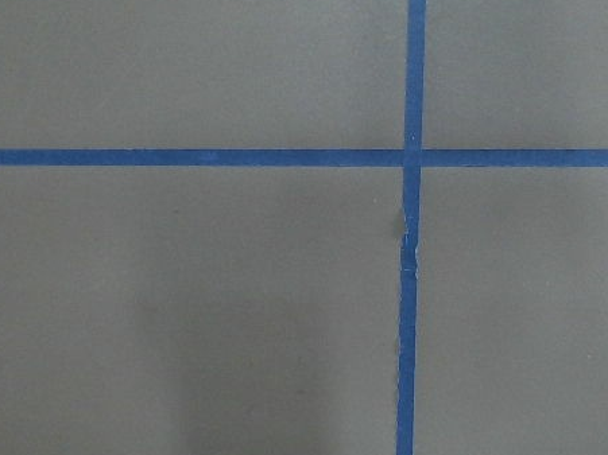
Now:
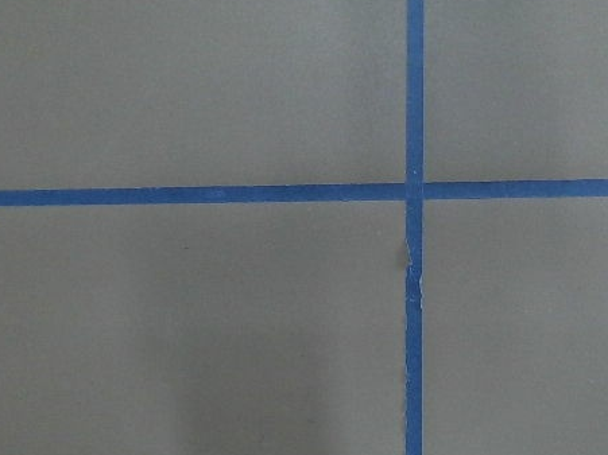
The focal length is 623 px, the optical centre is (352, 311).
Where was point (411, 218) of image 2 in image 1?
[409, 186]
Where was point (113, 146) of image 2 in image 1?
[105, 105]
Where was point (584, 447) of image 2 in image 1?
[579, 424]
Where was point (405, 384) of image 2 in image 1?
[398, 356]
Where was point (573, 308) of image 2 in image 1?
[572, 282]
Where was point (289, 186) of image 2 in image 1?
[283, 150]
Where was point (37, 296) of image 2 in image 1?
[24, 259]
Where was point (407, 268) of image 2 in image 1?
[403, 237]
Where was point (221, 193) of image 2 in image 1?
[214, 156]
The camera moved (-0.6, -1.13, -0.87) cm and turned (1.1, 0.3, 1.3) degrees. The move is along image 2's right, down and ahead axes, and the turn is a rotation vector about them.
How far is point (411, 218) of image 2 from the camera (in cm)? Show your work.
Same point in image 1: (409, 186)
Lens distortion: small
Without the rotation = (409, 186) rotated by (-1.1, -0.3, -1.3) degrees = (403, 197)
Shift in y = 197 − 218 = -21 px
Pixels from centre = 197 − 311 = -114 px
Depth = (focal length × move down − pixels from centre × move ahead) / shift = (623 × (-1.13) − (-114) × (-0.87)) / (-21) = (-703.99 − 99.18) / (-21) = -803.17 / (-21) = 38.2 cm
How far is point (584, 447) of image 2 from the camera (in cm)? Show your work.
Same point in image 1: (579, 424)
Lens distortion: small
Without the rotation = (579, 424) rotated by (-1.1, -0.3, -1.3) degrees = (579, 431)
Shift in y = 431 − 447 = -16 px
Pixels from centre = 431 − 311 = 120 px
Depth = (focal length × move down − pixels from centre × move ahead) / shift = (623 × (-1.13) − 120 × (-0.87)) / (-16) = (-703.99 − (-104.4)) / (-16) = -599.59 / (-16) = 37.5 cm
